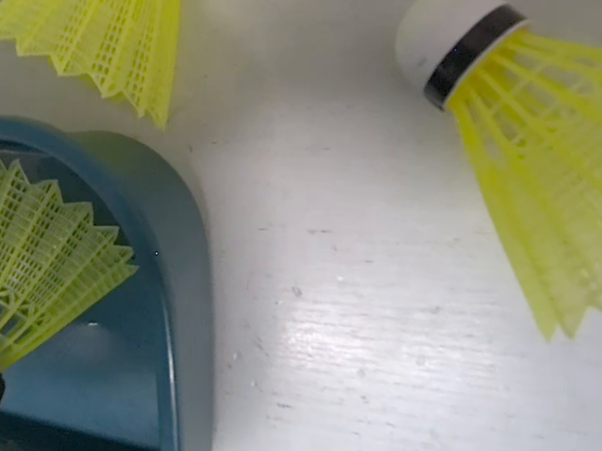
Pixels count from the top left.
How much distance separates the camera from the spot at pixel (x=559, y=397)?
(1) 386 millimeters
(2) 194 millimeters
2
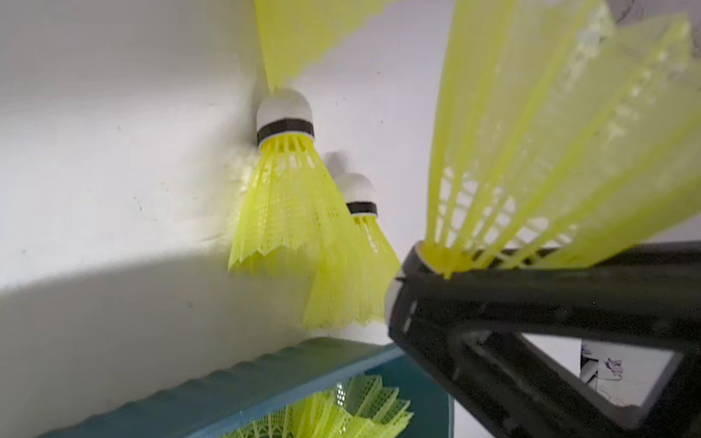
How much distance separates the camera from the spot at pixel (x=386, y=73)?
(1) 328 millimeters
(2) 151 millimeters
1
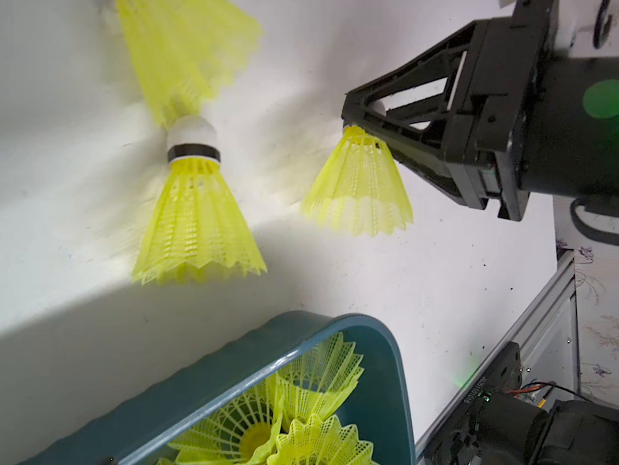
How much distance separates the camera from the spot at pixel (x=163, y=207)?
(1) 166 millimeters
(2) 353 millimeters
1
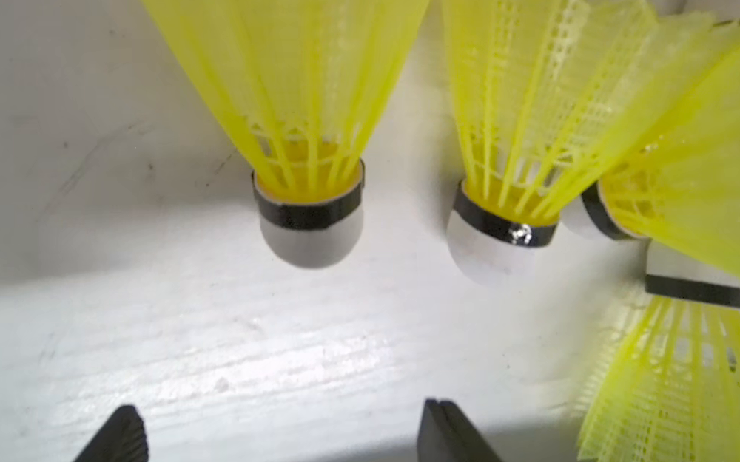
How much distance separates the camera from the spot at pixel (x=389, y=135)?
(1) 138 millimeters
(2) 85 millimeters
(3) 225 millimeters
1
